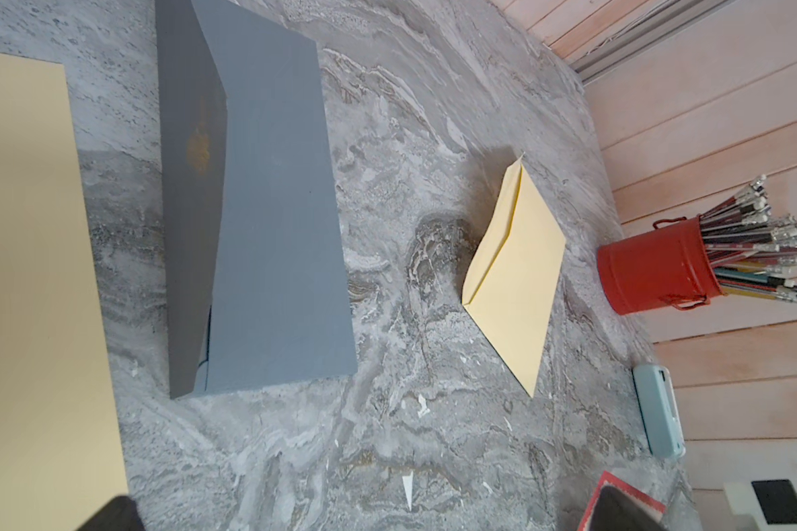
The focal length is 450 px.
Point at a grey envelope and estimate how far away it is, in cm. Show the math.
Location: (259, 314)
Edges: (243, 9), (264, 386)
Apparent size = sqrt((264 - 243)**2 + (386 - 9)**2) = 378 px
True size ~ 21.7 cm
Depth = focal length * true size / apparent size = 450 * 21.7 / 378 = 25.8 cm
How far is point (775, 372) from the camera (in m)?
0.605
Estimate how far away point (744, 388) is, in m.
0.627
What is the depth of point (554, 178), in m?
0.564
